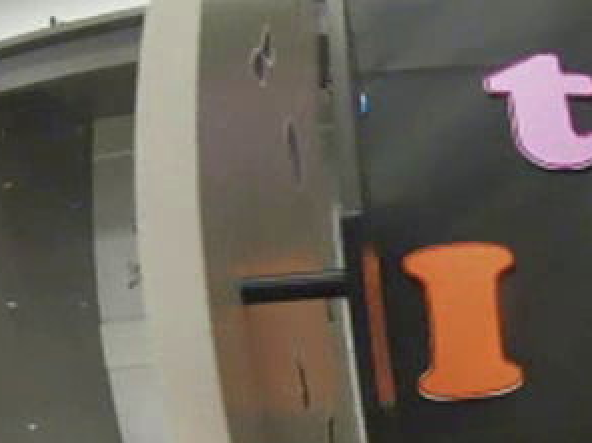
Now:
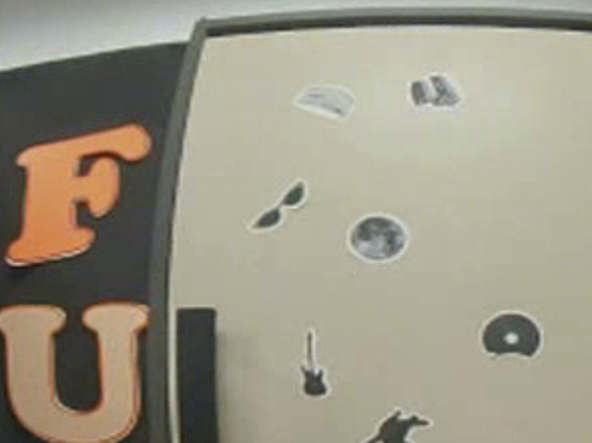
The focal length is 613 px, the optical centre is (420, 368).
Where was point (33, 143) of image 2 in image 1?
out of view
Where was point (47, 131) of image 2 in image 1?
out of view
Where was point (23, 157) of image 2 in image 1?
out of view
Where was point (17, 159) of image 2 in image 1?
out of view
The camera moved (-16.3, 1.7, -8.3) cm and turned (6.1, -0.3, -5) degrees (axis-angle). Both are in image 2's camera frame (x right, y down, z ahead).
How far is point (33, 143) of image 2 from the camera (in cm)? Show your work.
Same point in image 1: out of view, so can't triangulate
Depth by eye ≈ 81.2 cm
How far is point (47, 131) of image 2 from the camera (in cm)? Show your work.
Same point in image 1: out of view, so can't triangulate
Depth by eye ≈ 81.8 cm
